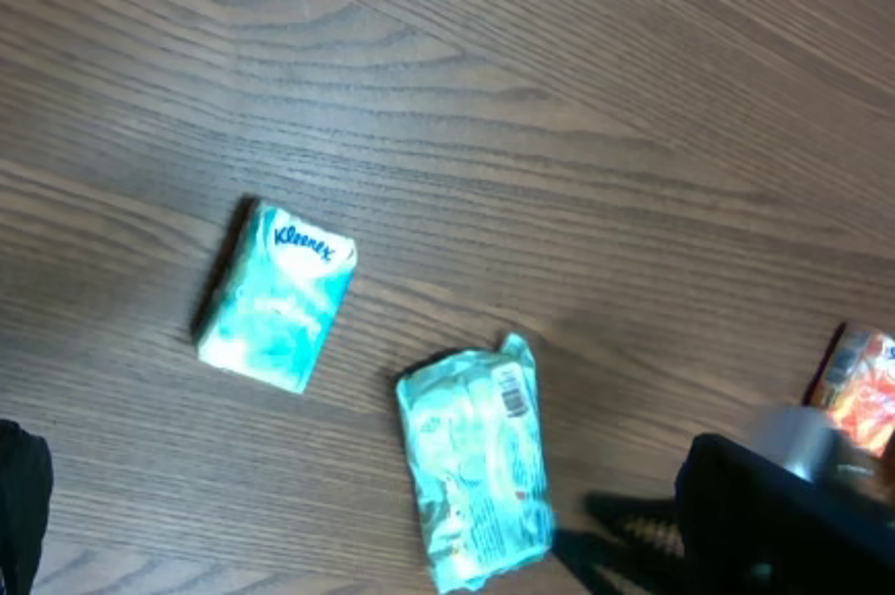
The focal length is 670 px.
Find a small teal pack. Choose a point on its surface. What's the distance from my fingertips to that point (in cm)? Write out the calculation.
Where the fingertips would meet: at (348, 460), depth ≈ 9.5 cm
Small teal pack: at (267, 325), depth ≈ 29.6 cm
Ahead = object depth - fingertip depth = 29.6 - 9.5 = 20.1 cm
Right of the fingertips ≈ -3.8 cm
Down from the fingertips ≈ 1.1 cm
Straight-line distance = √(ahead² + right² + down²) = √(20.1² + (-3.8)² + 1.1²) = 20.5 cm
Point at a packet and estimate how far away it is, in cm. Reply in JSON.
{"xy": [470, 395], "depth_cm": 33.5}
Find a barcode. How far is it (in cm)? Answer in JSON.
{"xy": [507, 377], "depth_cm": 34.4}
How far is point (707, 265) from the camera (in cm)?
41.6
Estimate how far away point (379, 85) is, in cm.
33.3
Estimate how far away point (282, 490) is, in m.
0.339
